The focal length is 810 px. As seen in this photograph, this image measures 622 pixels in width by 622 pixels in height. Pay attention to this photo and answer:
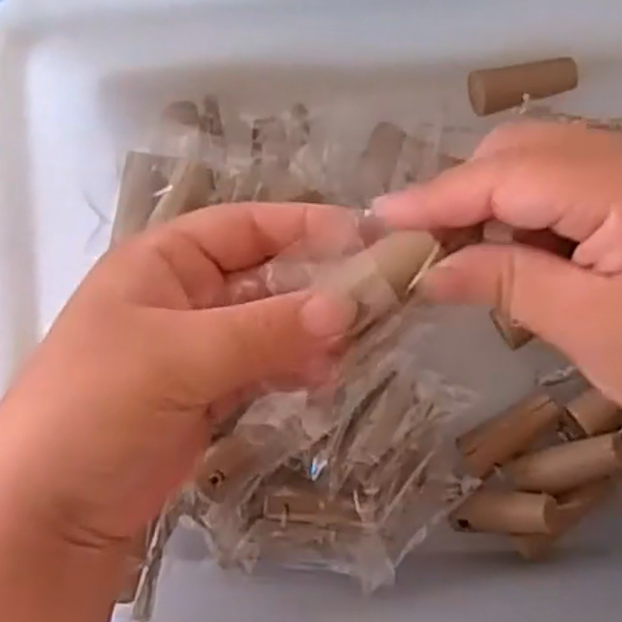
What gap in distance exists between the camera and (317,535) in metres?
0.384

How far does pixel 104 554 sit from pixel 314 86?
0.781ft

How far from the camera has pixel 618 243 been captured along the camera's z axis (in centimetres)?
20.9

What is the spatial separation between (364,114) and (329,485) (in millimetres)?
181

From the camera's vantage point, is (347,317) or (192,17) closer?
(347,317)

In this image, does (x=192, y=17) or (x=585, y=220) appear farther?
(x=192, y=17)

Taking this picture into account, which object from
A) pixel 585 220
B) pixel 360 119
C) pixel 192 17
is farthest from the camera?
pixel 360 119

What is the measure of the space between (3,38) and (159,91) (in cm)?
8.1

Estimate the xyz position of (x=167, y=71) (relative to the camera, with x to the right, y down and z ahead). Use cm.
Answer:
(-6.7, -11.3, 37.1)

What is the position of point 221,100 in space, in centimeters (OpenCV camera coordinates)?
(-4.5, -10.6, 39.7)

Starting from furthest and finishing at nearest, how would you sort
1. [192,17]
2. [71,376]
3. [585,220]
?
[192,17], [71,376], [585,220]

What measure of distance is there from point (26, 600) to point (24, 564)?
0.012 m

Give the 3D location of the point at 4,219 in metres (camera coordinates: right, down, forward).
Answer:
(-0.123, -0.038, 0.326)

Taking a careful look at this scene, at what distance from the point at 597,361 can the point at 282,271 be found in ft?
0.319

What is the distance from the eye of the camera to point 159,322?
23.8 centimetres

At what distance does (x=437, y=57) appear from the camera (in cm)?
37.9

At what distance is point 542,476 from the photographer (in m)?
0.382

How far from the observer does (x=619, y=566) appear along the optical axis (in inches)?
15.23

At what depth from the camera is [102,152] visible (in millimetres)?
370

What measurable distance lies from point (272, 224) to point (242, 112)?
155 millimetres

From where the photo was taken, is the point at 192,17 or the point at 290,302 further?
the point at 192,17

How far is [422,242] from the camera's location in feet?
0.788

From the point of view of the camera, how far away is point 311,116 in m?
0.404
